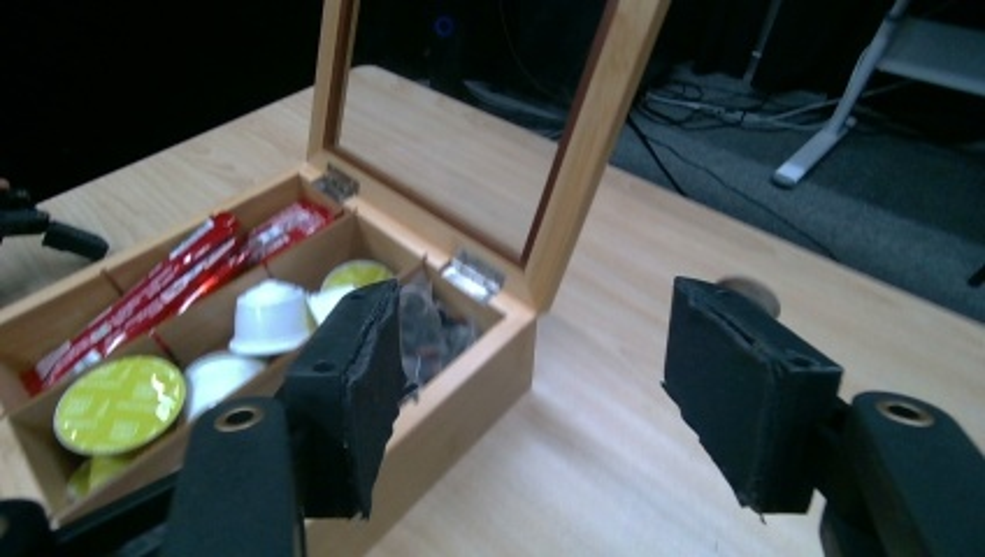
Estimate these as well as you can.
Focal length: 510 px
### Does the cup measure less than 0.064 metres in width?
yes

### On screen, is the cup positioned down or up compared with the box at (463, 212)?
down

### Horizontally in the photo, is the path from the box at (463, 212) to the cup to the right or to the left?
left

